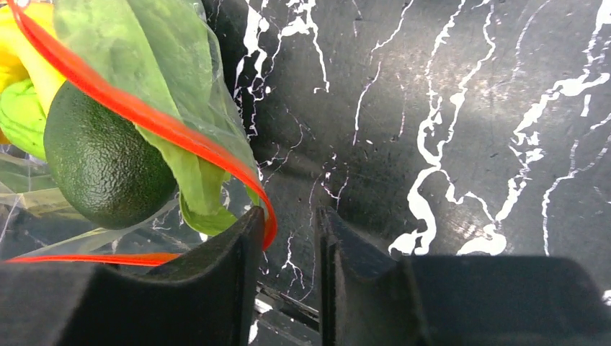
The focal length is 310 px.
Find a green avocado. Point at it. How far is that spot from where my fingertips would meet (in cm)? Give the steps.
Where the fingertips would meet: at (288, 212), depth ≈ 14.9 cm
Green avocado: at (111, 173), depth ≈ 15.7 cm
Ahead = object depth − fingertip depth = 15.7 − 14.9 = 0.8 cm
Right of the fingertips ≈ -9.0 cm
Down from the fingertips ≈ -1.9 cm
Distance = √(ahead² + right² + down²) = √(0.8² + (-9.0)² + (-1.9)²) = 9.2 cm
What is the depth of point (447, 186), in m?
0.194
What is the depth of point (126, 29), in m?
0.133
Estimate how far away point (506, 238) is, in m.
0.189
